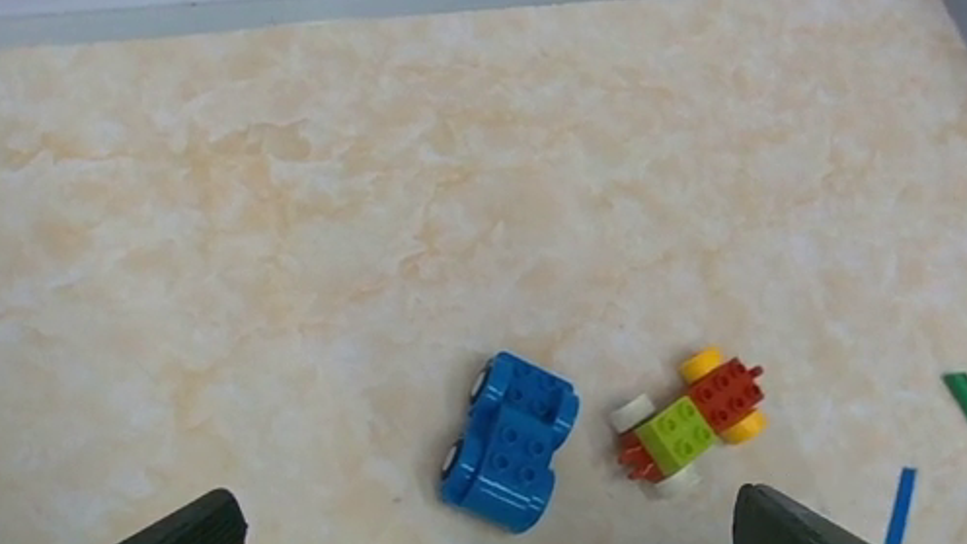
(1) Which direction, right or left from the camera's perspective, does the green brick at (677, 435) travel if someone pushes it directly away from the marker at (958, 383)? Format: JSON
Solution: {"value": "left"}
(2) If the photo were cut along a vertical line running between the blue toy at (523, 398) and the green brick at (677, 435), which piece would hold the green brick at (677, 435), the right or left one? Format: JSON
Solution: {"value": "right"}
(3) To make space for a caption beside the marker at (958, 383), away from the blue toy at (523, 398), should the image be padded on the left or right edge? Format: JSON
Solution: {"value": "right"}
